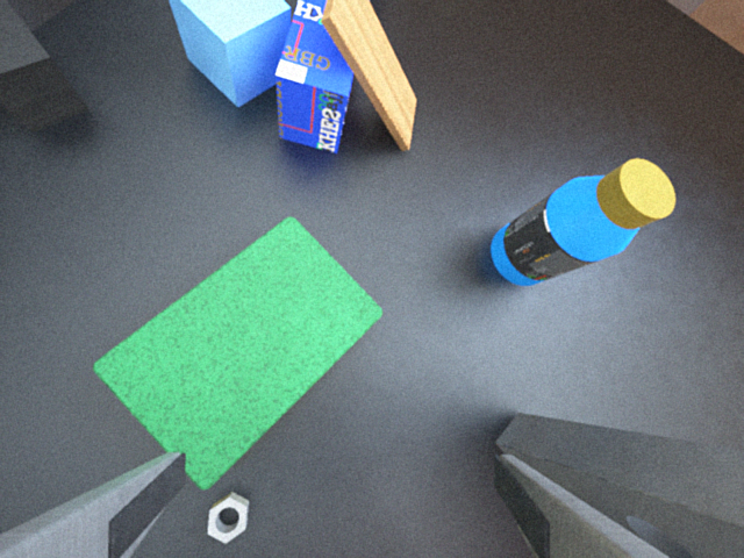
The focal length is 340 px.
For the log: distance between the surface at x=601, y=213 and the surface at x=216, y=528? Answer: 23.2 centimeters
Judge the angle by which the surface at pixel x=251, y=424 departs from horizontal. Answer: 0 deg
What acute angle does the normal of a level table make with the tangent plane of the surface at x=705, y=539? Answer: 0 deg
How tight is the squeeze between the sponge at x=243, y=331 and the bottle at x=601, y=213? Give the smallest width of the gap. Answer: 9.6 centimeters
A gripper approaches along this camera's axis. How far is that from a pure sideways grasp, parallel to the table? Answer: 70 deg
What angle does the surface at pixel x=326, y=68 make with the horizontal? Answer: 0 deg
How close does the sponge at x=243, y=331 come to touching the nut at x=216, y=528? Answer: 1.1 centimeters
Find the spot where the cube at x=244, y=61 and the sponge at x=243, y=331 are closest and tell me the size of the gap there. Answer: 9.5 centimeters
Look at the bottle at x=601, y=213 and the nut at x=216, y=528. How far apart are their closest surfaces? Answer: 19.9 centimeters
